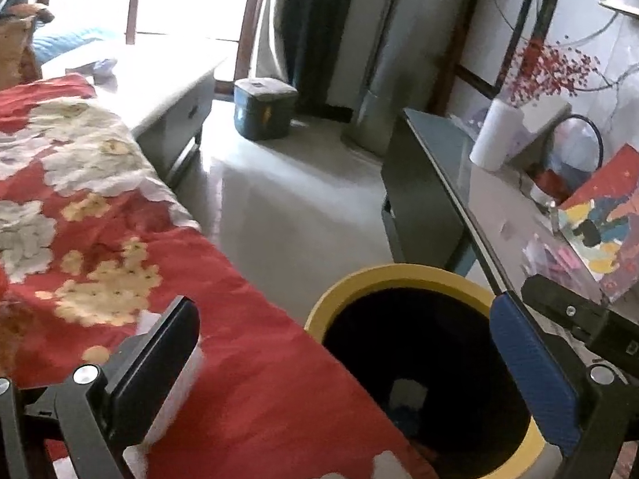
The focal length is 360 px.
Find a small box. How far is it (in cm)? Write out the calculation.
Location: (265, 102)
Edges: (234, 109), (294, 109)
Span in pixels = 294 − 234 = 60 px
Physical span ≈ 29.5 cm
Depth = focal length × physical span ÷ span in pixels = 360 × 29.5 ÷ 60 = 177.0 cm
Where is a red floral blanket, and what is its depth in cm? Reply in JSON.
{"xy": [36, 178], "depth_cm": 25.7}
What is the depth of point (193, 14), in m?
1.92
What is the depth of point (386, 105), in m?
1.74
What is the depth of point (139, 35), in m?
1.92
